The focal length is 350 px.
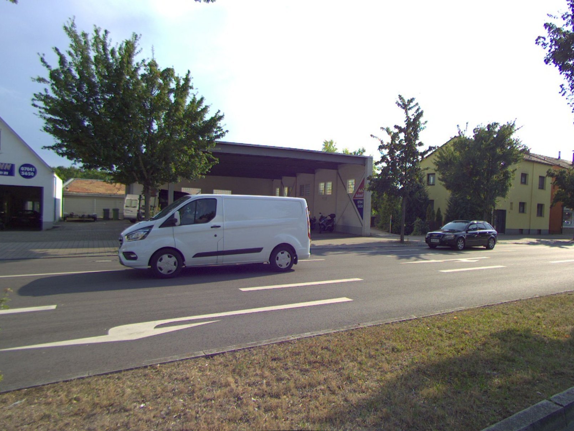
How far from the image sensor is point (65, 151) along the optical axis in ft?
42.5

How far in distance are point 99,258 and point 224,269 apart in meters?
4.33

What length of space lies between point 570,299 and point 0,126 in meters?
28.5

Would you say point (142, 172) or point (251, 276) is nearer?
point (251, 276)

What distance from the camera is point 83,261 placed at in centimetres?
1008

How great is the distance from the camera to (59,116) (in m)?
11.9

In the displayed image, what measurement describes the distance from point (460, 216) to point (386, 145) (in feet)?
46.4

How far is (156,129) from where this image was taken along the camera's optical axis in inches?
554

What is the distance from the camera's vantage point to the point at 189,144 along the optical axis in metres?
14.6

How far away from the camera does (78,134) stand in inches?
478

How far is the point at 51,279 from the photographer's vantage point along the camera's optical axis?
7.41 m

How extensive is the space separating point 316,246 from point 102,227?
51.9ft

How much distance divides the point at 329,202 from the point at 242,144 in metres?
11.0

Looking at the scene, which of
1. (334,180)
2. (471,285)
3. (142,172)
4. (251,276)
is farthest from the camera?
(334,180)

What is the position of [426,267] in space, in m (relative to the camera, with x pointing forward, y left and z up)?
(9.89, -3.96, -1.42)

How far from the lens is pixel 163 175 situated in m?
14.5

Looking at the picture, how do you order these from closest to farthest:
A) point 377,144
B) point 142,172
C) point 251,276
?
point 251,276, point 142,172, point 377,144

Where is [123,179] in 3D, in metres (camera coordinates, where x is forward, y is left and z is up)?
(13.68, 6.21, 1.30)

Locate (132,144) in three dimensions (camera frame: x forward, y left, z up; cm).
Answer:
(1289, 552, 243)

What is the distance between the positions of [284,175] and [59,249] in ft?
87.2

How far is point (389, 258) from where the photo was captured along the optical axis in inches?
472
